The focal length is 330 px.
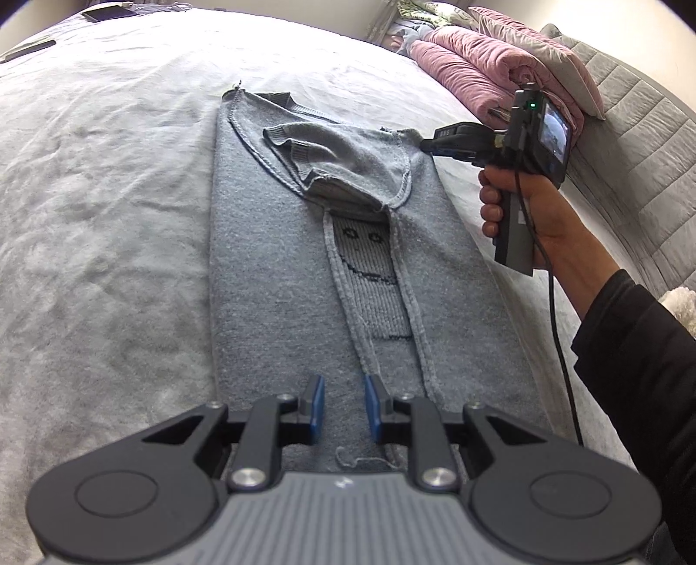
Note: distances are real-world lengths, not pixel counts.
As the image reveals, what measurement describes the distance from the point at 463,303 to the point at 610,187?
1099 millimetres

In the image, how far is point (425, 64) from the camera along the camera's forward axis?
0.999 m

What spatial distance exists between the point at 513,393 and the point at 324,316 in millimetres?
155

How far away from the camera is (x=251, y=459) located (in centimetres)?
6.7

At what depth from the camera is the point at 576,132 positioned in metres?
0.868

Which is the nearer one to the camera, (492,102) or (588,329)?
(588,329)

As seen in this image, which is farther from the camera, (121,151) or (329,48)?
(329,48)

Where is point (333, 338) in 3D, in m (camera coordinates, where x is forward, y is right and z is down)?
(0.189, -0.006, 0.019)

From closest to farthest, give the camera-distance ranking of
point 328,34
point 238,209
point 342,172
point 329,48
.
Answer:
point 238,209
point 342,172
point 329,48
point 328,34

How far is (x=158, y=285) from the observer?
0.558 ft

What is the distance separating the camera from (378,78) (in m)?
0.665

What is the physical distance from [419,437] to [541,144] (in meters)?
0.287

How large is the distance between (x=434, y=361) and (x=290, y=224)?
0.453 feet

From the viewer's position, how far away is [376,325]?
0.209m

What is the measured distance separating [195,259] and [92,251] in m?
0.074

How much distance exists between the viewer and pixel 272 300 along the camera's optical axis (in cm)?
18.5

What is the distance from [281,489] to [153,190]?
0.233m

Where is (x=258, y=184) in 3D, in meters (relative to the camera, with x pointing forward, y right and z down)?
(0.241, -0.067, -0.097)

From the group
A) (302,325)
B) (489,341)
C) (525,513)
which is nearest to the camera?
(525,513)

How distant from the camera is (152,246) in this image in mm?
181

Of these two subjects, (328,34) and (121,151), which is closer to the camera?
(121,151)

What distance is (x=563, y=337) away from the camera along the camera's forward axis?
0.318 m

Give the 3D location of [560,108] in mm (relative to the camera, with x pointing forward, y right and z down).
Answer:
(786, 760, -694)
